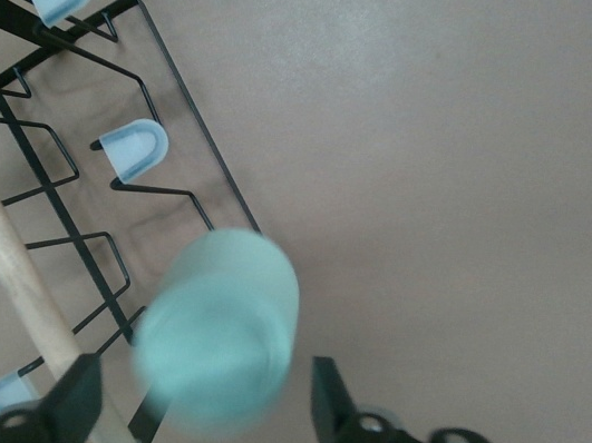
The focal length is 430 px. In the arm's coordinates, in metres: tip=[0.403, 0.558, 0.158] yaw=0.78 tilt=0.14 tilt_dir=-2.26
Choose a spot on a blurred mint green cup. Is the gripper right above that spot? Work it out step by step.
Blurred mint green cup: at (219, 332)
Spot straight below the gripper: (209, 372)
Gap right in the picture ≈ 0.003 m
Gap up in the picture ≈ 0.015 m
Picture right, in the arm's axes = (cos(yaw), sin(yaw)) = (cos(0.78), sin(0.78)) = (0.711, 0.703)
Picture up, in the arm's axes = (-sin(yaw), cos(yaw)) = (-0.703, 0.711)
Move = gap right × picture right + gap up × picture up = 0.003 × (0.711, 0.703) + 0.015 × (-0.703, 0.711) = (-0.008, 0.013) m
Goal = tip + move = (0.403, 0.558) + (-0.008, 0.013) = (0.395, 0.571) m
Distance to move = √((-0.008)² + 0.013²) = 0.015 m
Lined up (within 0.02 m)? 0.015 < 0.02, so yes
